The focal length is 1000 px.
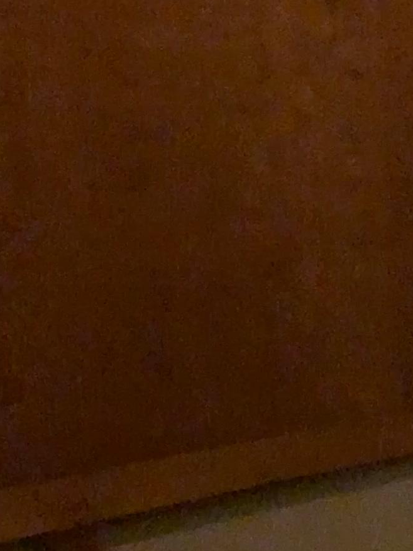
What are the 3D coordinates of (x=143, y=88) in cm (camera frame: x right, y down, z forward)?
(-13, -38, 206)

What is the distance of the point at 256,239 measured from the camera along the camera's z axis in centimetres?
220

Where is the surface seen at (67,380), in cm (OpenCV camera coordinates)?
(-27, 20, 197)

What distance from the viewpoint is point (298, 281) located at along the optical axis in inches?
88.9

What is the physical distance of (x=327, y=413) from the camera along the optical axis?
230cm

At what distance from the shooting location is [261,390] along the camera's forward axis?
2.20 metres

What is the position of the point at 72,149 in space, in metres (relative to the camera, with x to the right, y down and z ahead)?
(-0.26, -0.25, 1.98)

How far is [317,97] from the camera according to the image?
2.28 metres

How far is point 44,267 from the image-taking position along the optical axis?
1.95m

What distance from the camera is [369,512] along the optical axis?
239 centimetres

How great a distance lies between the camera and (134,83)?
2049 mm

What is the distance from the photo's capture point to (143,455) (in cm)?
206
